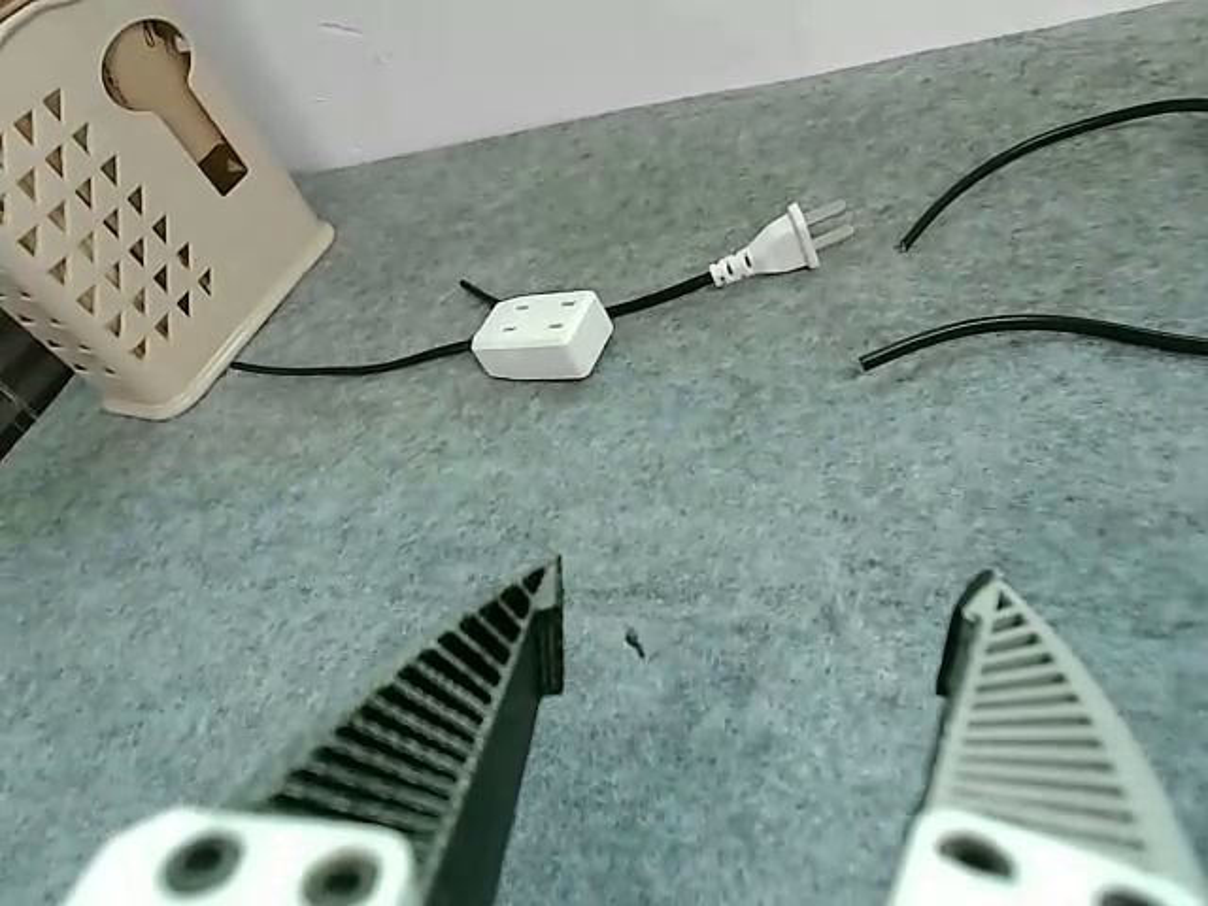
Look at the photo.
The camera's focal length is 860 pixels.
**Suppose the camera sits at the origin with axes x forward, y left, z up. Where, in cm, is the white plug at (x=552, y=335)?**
(28.9, 1.2, 3.7)

